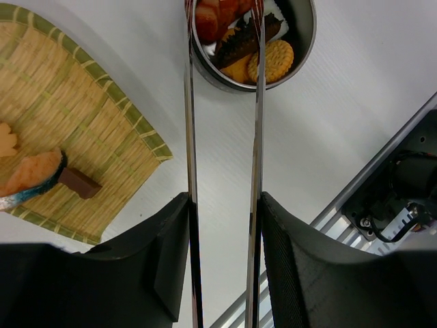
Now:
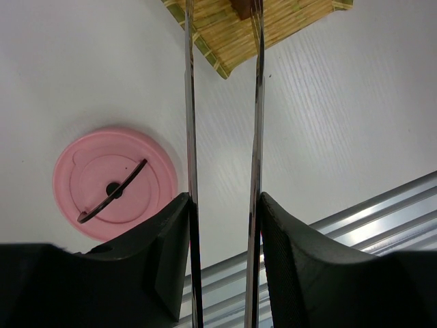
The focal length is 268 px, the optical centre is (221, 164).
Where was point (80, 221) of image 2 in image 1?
out of view
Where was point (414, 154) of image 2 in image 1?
hidden
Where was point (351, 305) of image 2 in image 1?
on the gripper
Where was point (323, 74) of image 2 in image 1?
hidden
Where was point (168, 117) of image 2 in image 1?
hidden
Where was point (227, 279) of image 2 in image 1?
out of view
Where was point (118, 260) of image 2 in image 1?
on the gripper
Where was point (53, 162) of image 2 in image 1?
out of view
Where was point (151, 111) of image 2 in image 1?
hidden
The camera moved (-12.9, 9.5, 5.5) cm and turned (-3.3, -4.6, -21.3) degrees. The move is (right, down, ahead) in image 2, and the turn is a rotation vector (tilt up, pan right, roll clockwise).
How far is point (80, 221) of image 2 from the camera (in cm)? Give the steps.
In image 1: out of view, so can't triangulate
Depth by eye ≈ 24.6 cm
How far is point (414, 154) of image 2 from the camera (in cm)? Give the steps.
In image 1: hidden, so can't triangulate
Depth by eye ≈ 29.2 cm
